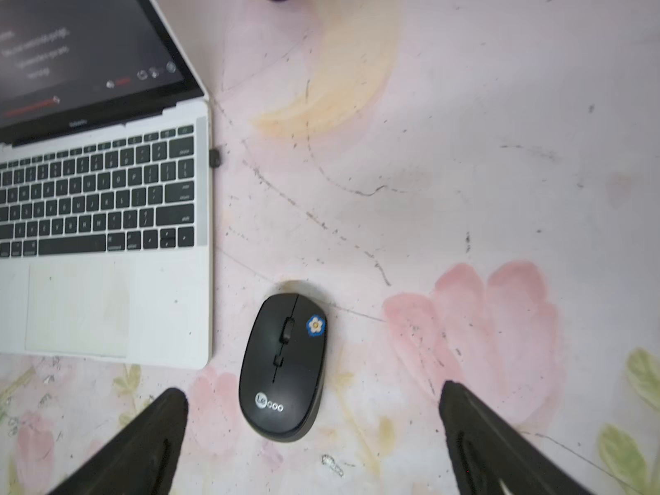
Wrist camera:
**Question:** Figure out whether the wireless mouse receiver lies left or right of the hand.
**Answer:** For the wireless mouse receiver, it's left.

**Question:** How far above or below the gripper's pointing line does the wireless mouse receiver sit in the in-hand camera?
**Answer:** 43 mm up.

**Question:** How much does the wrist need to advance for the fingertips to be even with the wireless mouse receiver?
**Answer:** Approximately 177 mm.

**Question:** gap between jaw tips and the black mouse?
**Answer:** Estimated at 101 mm.

